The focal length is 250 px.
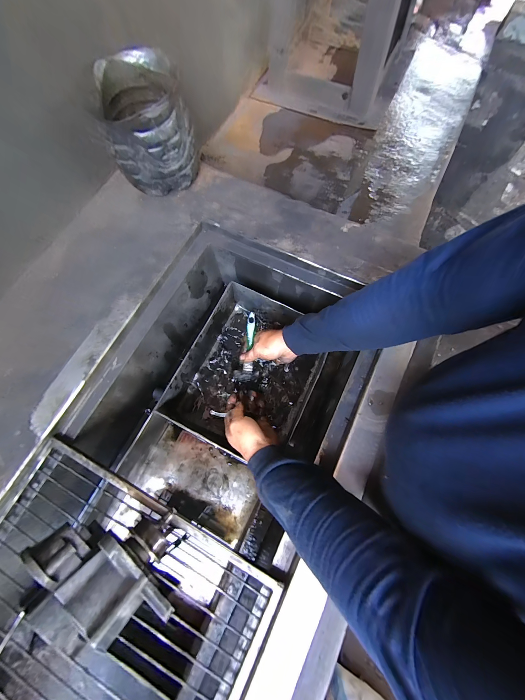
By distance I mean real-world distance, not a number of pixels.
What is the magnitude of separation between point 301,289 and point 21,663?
2.390 ft

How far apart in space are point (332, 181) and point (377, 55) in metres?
0.380

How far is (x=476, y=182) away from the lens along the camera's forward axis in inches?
42.83

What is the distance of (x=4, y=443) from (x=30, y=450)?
0.136 feet

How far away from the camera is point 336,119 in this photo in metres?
0.790

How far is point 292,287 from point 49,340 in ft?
1.581

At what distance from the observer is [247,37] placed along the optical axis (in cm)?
73.6

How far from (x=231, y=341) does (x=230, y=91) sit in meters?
0.859

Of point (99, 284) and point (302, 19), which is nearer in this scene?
point (99, 284)

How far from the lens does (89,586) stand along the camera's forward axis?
0.927 feet

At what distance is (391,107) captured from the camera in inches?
31.91

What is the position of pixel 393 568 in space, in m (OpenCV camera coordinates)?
(0.128, 0.213, 0.247)

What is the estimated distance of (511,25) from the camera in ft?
2.835

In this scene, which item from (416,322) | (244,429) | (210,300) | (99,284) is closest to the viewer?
(416,322)

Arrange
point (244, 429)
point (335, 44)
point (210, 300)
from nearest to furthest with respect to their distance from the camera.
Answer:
point (244, 429) → point (210, 300) → point (335, 44)

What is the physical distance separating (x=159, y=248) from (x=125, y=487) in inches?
17.18

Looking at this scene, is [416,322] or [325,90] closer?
[416,322]

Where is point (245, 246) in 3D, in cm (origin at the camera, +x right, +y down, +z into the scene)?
(-3.7, -22.0, 54.0)

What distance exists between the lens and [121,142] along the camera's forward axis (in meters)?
0.438

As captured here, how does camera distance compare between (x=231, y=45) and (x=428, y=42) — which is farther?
(x=428, y=42)

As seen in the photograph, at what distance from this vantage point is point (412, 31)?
2.962ft

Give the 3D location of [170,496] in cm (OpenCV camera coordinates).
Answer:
(-20.1, 32.0, 55.5)

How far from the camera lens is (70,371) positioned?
0.444m
